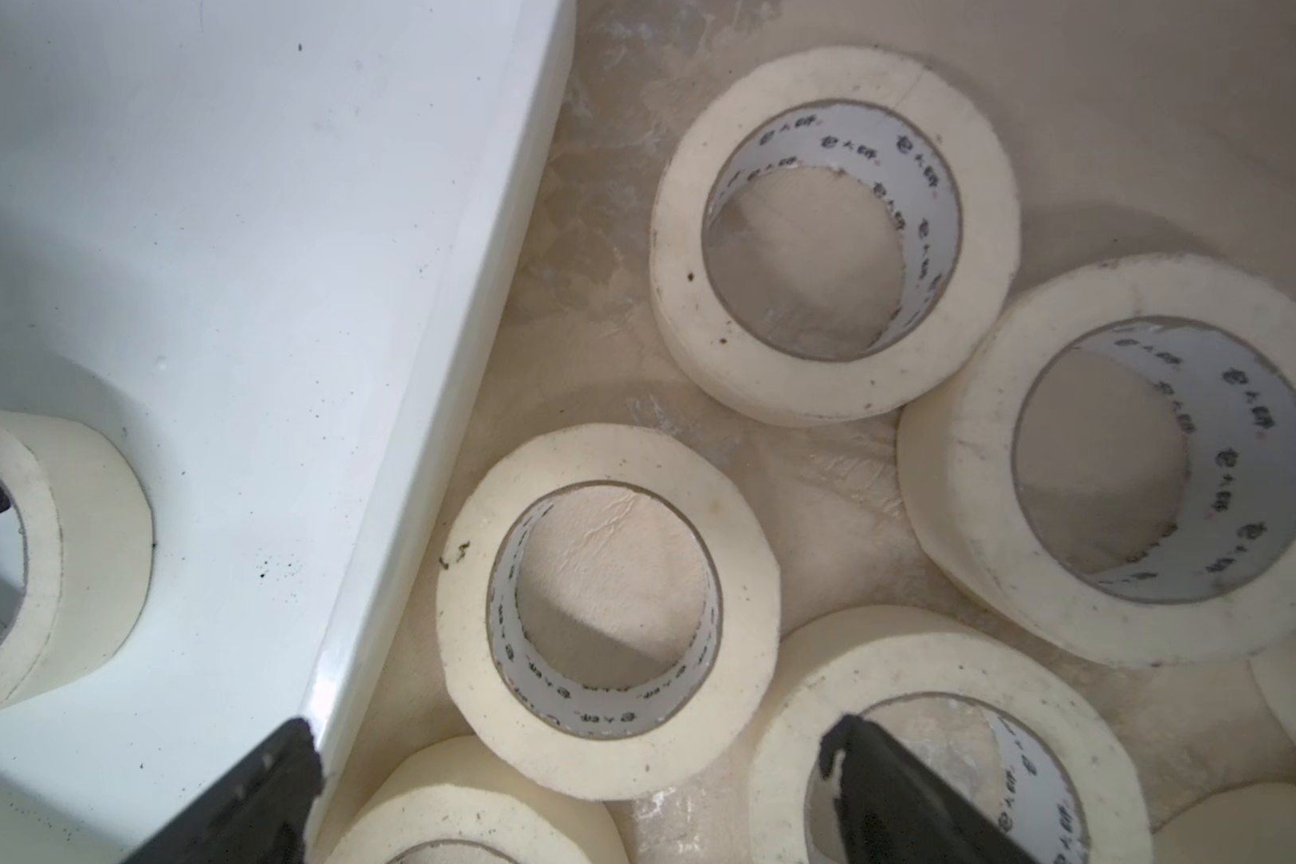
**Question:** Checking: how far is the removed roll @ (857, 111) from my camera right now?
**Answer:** 7.1 inches

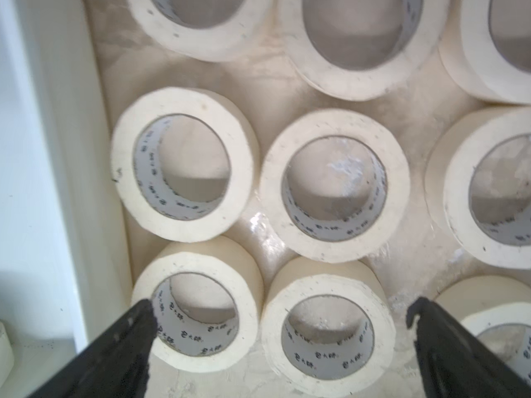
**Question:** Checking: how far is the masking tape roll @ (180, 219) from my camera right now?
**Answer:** 9.1 inches

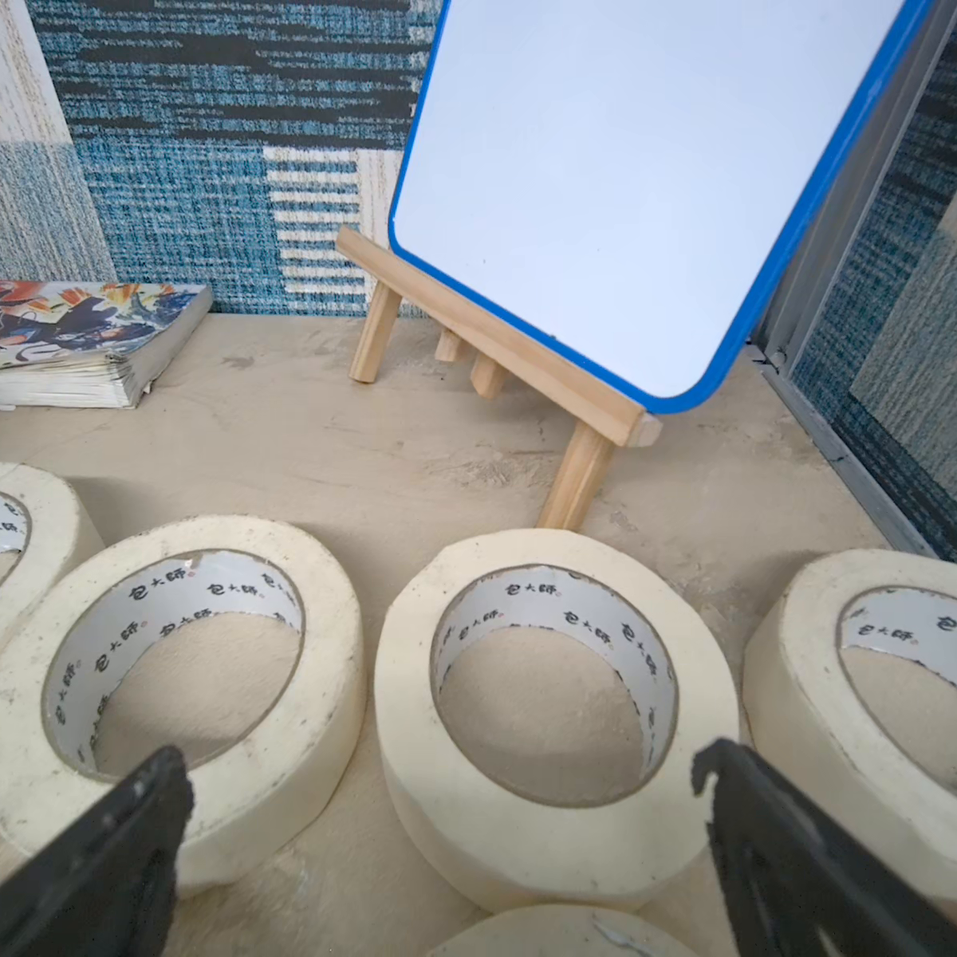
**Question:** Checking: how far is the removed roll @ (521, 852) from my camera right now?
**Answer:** 5.5 inches

